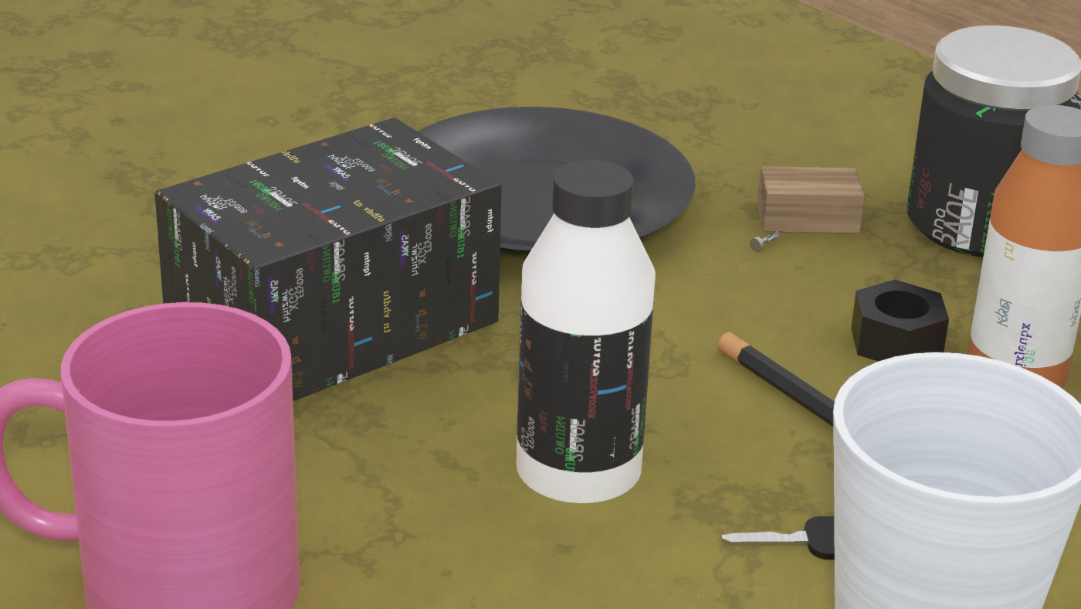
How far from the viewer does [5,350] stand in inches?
34.79

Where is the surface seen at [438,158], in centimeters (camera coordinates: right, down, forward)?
(-4.5, -6.5, 89.7)

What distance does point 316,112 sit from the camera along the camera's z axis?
109.5 cm

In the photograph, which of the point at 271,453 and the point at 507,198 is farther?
the point at 507,198

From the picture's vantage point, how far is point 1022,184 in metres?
0.84

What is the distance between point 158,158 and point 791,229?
327 mm

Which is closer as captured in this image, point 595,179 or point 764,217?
point 595,179

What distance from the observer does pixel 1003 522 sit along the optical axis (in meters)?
0.63

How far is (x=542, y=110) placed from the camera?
106.6 cm

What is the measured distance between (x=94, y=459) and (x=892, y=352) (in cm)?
37.2

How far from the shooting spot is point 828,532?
2.578 feet

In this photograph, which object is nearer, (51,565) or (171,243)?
(51,565)

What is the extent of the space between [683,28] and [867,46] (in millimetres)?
110

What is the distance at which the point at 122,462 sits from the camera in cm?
67.6

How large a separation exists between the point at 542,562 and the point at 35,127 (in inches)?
17.54

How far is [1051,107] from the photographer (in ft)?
2.77

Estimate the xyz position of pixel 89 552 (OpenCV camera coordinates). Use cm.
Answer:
(-15.9, 8.8, 71.2)
